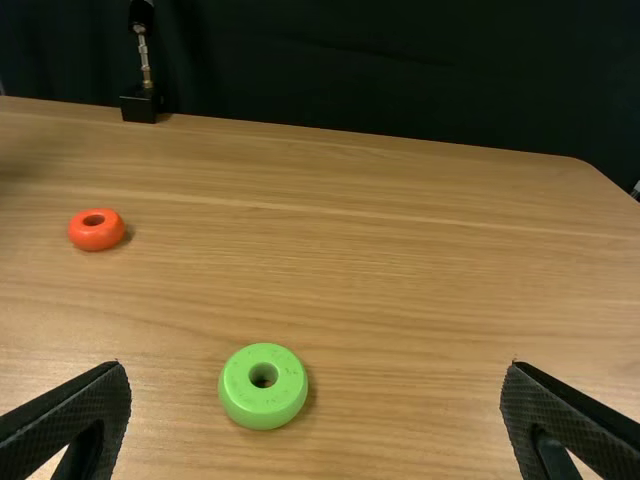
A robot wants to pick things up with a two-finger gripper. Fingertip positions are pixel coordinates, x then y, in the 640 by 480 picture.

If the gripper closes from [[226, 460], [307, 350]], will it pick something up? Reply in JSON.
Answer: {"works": true}

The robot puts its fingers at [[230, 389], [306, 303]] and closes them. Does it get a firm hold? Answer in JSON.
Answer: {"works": false, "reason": "finger_hits_object"}

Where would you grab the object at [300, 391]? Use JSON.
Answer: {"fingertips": [[201, 391], [323, 394]]}

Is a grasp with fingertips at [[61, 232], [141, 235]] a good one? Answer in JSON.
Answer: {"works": true}

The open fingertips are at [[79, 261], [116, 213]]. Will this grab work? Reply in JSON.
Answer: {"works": true}

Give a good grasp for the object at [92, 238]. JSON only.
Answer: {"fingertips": [[56, 244], [137, 227]]}

